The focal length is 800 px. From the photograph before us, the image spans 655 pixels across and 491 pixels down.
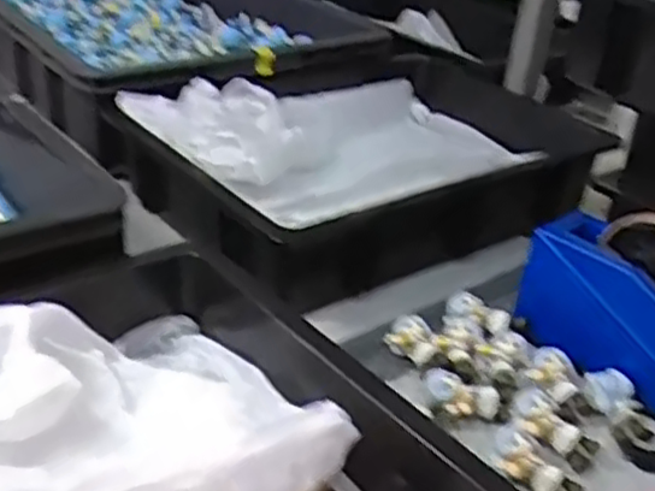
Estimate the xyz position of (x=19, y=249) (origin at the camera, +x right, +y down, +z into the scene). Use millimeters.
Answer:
(-205, 3, 530)

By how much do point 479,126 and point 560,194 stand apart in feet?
0.53

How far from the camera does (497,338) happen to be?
0.62 m

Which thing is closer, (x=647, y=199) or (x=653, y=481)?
(x=653, y=481)

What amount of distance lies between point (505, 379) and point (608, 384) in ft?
0.24

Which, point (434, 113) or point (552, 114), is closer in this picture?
point (552, 114)

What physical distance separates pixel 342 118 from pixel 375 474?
1.720ft

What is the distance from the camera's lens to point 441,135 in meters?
0.93

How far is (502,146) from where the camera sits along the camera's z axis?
0.90m

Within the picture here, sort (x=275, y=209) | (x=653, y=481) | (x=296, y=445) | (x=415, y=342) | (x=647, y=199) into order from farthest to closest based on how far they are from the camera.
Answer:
(x=275, y=209), (x=647, y=199), (x=415, y=342), (x=653, y=481), (x=296, y=445)

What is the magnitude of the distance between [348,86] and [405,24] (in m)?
0.17

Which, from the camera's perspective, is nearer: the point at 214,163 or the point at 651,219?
the point at 651,219

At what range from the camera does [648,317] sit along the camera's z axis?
22.00 inches

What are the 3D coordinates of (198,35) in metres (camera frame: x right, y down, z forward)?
(-0.169, -0.274, 1.042)

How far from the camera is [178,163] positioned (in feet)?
2.29

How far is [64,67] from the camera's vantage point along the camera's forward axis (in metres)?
0.79

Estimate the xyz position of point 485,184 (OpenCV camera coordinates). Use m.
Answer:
(0.153, -0.059, 0.768)

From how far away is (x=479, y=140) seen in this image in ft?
3.00

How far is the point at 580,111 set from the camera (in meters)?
1.11

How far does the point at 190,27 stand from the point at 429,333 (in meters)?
0.65

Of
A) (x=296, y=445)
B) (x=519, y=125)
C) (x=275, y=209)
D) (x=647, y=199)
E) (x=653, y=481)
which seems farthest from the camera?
(x=519, y=125)

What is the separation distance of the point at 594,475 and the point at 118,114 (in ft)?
1.71

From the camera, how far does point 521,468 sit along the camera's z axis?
0.50m
